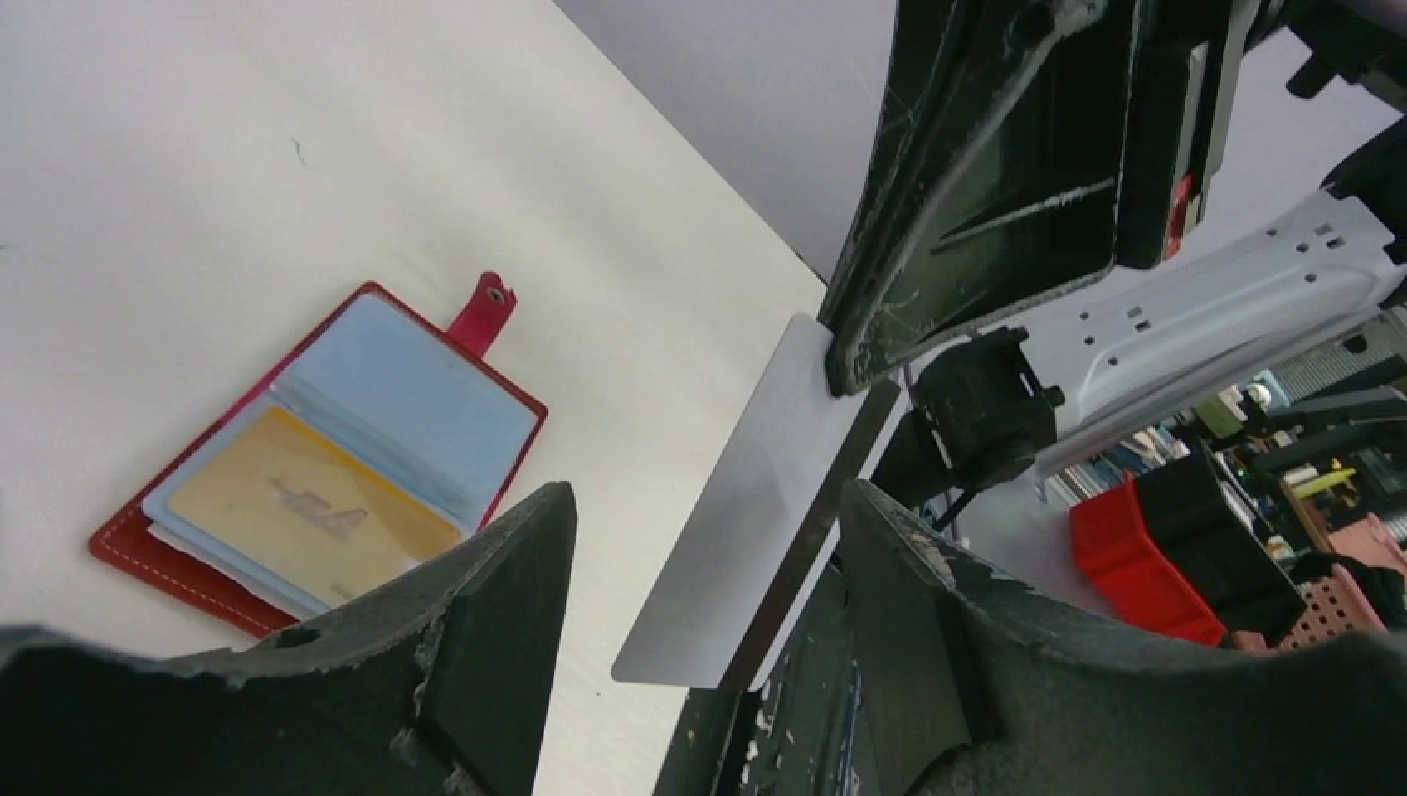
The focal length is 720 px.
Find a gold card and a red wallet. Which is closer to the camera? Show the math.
Gold card: pixel (286, 496), depth ≈ 24.8 cm
Red wallet: pixel (125, 546), depth ≈ 21.7 cm
Comparison: 21.7 < 24.8
Answer: red wallet
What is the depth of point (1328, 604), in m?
1.01
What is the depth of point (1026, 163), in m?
0.17
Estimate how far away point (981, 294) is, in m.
0.17
